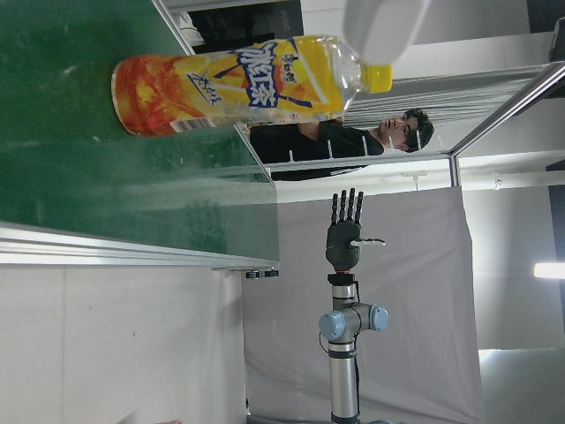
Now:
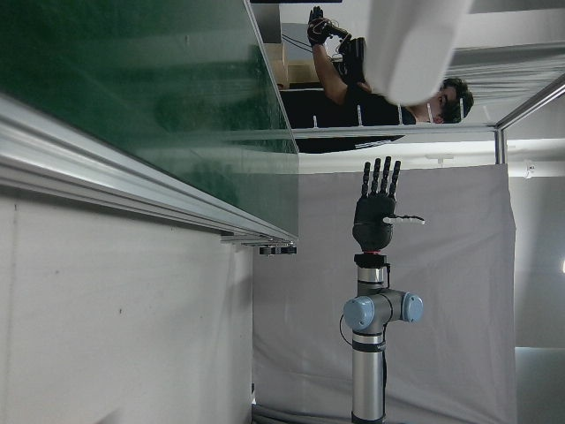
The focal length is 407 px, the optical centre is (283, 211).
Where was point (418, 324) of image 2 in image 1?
[391, 333]
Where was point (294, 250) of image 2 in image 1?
[276, 273]
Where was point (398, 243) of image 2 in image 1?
[370, 261]
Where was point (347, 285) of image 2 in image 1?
[326, 301]
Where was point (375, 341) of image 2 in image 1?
[347, 348]
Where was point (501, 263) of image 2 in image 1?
[461, 274]
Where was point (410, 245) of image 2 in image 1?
[381, 262]
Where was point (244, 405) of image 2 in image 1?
[238, 416]
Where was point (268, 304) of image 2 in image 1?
[257, 322]
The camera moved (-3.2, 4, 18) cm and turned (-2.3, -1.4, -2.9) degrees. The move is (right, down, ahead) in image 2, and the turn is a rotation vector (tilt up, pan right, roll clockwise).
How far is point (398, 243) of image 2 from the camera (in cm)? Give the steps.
Same point in image 1: (370, 261)
Lens distortion: small
With the camera's turn undone = (370, 261) rotated by (2.3, 1.4, 2.9) degrees = (378, 249)
Disparity in x = 378 - 398 = -20 px
Pixels from centre = 378 - 283 = 95 px
Depth = (focal length * move right - pixels from centre * move ahead) / disparity = (407 * (-3.2) - 95 * 18) / (-20) = (-1302.4 - 1710) / (-20) = -3012.4 / (-20) = 150.6 cm
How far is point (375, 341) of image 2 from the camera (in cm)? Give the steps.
Same point in image 1: (347, 348)
Lens distortion: small
With the camera's turn undone = (347, 348) rotated by (2.3, 1.4, 2.9) degrees = (350, 334)
Disparity in x = 350 - 375 = -25 px
Pixels from centre = 350 - 283 = 67 px
Depth = (focal length * move right - pixels from centre * move ahead) / disparity = (407 * (-3.2) - 67 * 18) / (-25) = (-1302.4 - 1206) / (-25) = -2508.4 / (-25) = 100.3 cm
